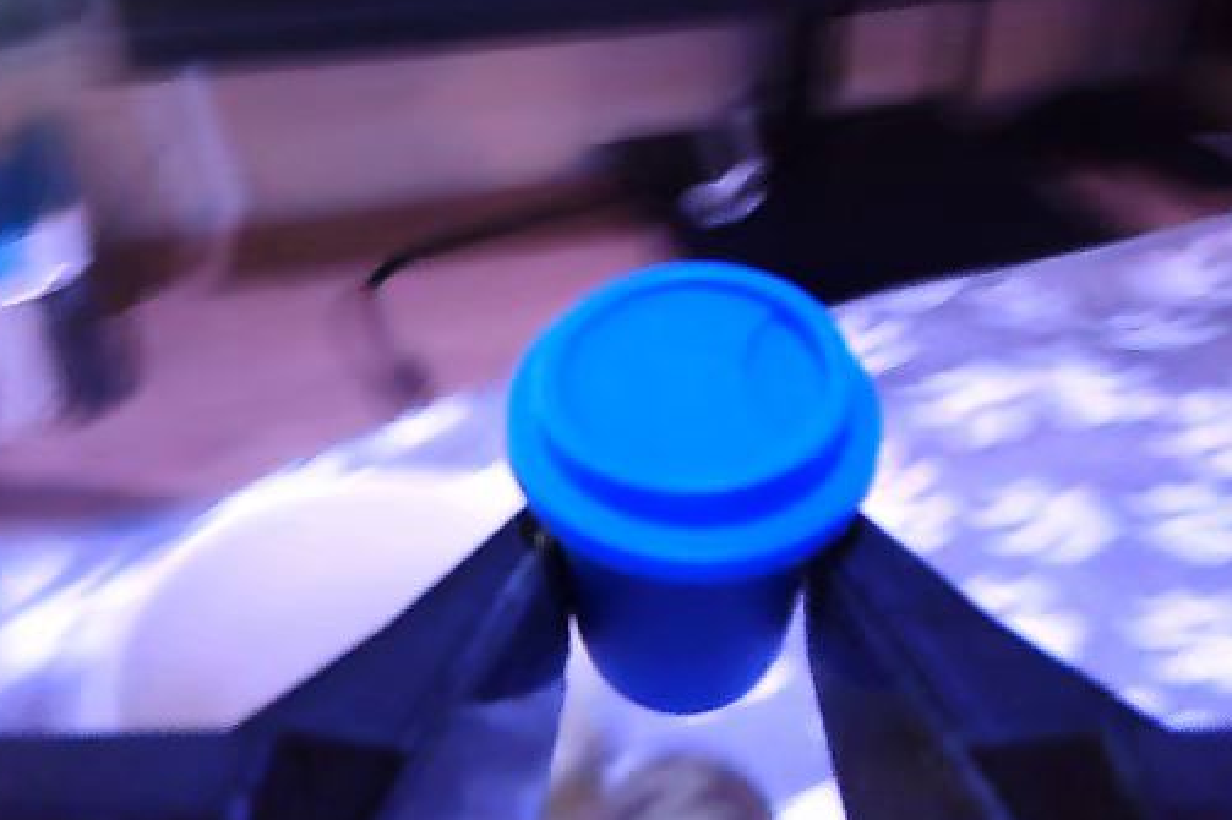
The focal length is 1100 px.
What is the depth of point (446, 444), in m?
0.307
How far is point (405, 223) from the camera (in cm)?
48.0
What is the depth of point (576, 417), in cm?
10.1
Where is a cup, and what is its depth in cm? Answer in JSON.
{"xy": [696, 410], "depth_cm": 10.2}
